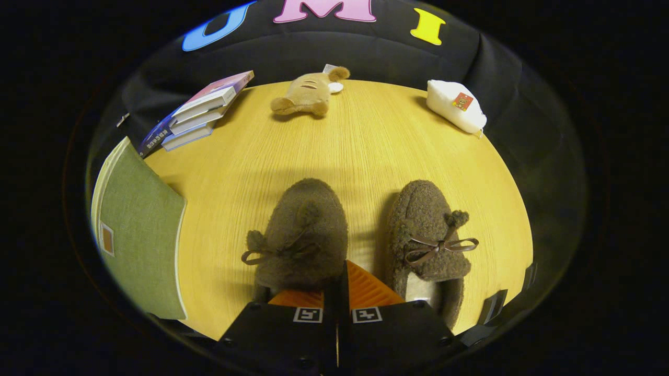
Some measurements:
Operator: how far is the tan plush toy at pixel (308, 94) from the wooden table at pixel (366, 146) in real life
Give it in centimetres. Just the number.
Robot: 17.7
Operator: how far is the white pouch at pixel (456, 104) from the spot at pixel (378, 290) in real life
Give it in centimetres. Just the number.
Robot: 43.0
Operator: how far is the spot at pixel (317, 118) from the spot at pixel (357, 174) in real life
Give it in centimetres. Just the number.
Robot: 18.0
Operator: how far is the spot at pixel (470, 149) from the spot at pixel (239, 108) in real life
Give it in centimetres. Just the number.
Robot: 61.4
Operator: how far is the spot at pixel (238, 228) from the spot at pixel (226, 174) in real life
Give it in centimetres. Just the number.
Robot: 11.8
